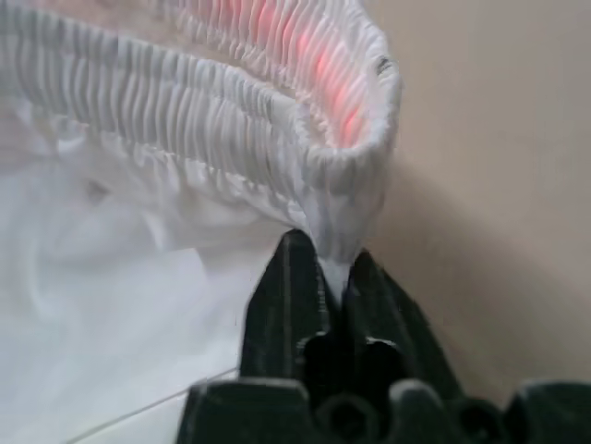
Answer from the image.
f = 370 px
<question>Next, the distance between the point at (288, 87) and the point at (235, 117). (in cm) Number only.</question>
<answer>2.1</answer>
<question>I'm trying to tell which is farther from the camera, the point at (210, 16) or the point at (288, 87).</question>
<answer>point at (210, 16)</answer>
<question>The point at (235, 117) or the point at (73, 319), farther from camera?</question>
<answer>point at (73, 319)</answer>
<question>Compute the depth of the point at (157, 323) in camera coordinates. (in cm) Number only.</question>
<answer>14.2</answer>
